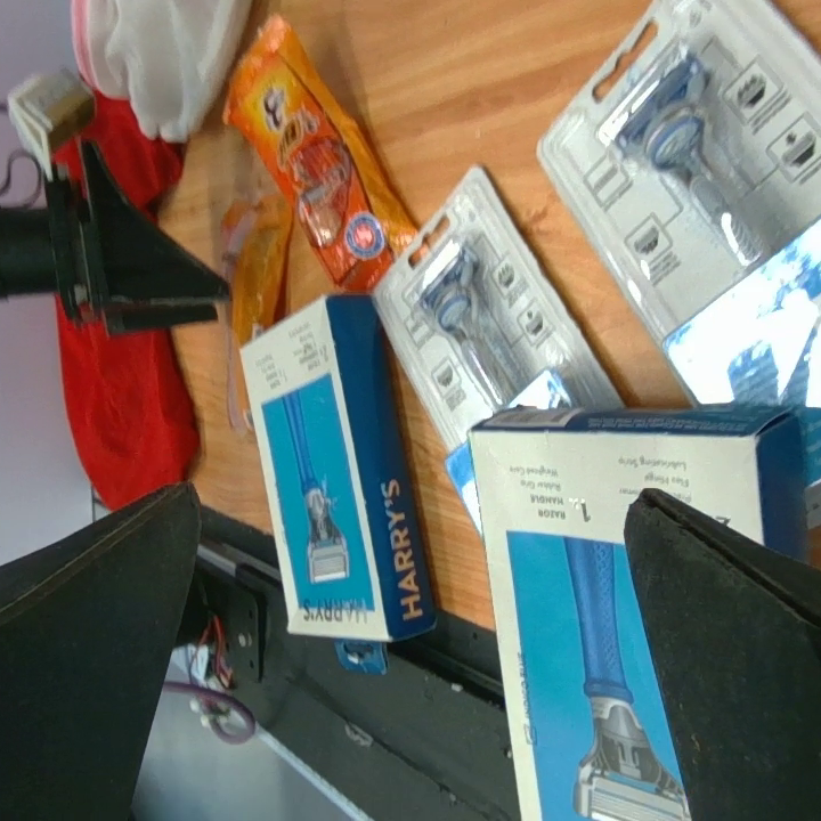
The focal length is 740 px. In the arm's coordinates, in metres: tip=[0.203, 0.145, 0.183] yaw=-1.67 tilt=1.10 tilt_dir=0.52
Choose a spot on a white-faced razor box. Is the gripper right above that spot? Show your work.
White-faced razor box: at (316, 363)
Going straight down, the gripper lands at: (695, 445)
Gap right in the image ≈ -0.242 m
Gap up in the image ≈ 0.025 m
Image right, in the arm's axes = (cos(yaw), sin(yaw)) = (cos(-1.67), sin(-1.67)) = (-0.099, -0.995)
Image up, in the arm's axes = (-sin(yaw), cos(yaw)) = (0.995, -0.099)
Move = gap right * image right + gap up * image up = -0.242 * (-0.099, -0.995) + 0.025 * (0.995, -0.099) = (0.049, 0.238) m
Target = tip + move = (0.203, 0.145) + (0.049, 0.238) = (0.252, 0.383) m
Length of the move = sqrt(0.049^2 + 0.238^2) = 0.243 m
Lined up (within 0.02 m)? 0.243 >= 0.02, so no
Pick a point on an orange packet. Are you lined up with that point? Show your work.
Orange packet: at (281, 110)
Going straight down, the gripper lands at: (695, 445)
Gap right in the image ≈ -0.266 m
Gap up in the image ≈ 0.172 m
Image right, in the arm's axes = (cos(yaw), sin(yaw)) = (cos(-1.67), sin(-1.67)) = (-0.099, -0.995)
Image up, in the arm's axes = (-sin(yaw), cos(yaw)) = (0.995, -0.099)
Move = gap right * image right + gap up * image up = -0.266 * (-0.099, -0.995) + 0.172 * (0.995, -0.099) = (0.197, 0.248) m
Target = tip + move = (0.203, 0.145) + (0.197, 0.248) = (0.400, 0.393) m
Length of the move = sqrt(0.197^2 + 0.248^2) = 0.317 m
Lined up (within 0.02 m)? 0.317 >= 0.02, so no
